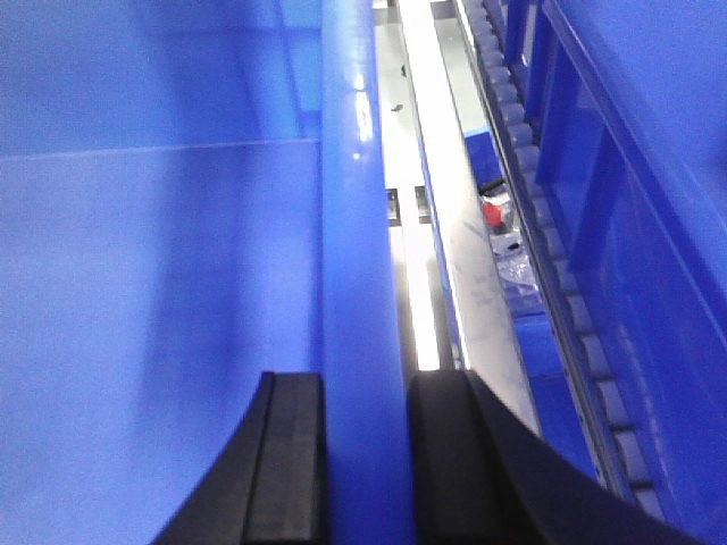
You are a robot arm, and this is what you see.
Question: What distance is there between the bright steel rail at pixel [437, 170] and the bin at pixel [149, 285]?
Answer: 252 millimeters or so.

Question: What distance is there between the blue container at pixel [648, 227] and point [315, 126]?
Answer: 193 millimeters or so.

Question: What distance is there between point [577, 268] and point [360, 390]?
Answer: 337 millimeters or so.

Question: What distance is there between point [274, 354] and point [103, 433]?
Answer: 86 millimeters or so.

Question: What distance is there between point [588, 72] and point [540, 112]?
Answer: 192 millimeters or so.

Question: Where along the depth axis is the bright steel rail at pixel [437, 170], counting from the camera?
Answer: Its depth is about 461 millimeters.

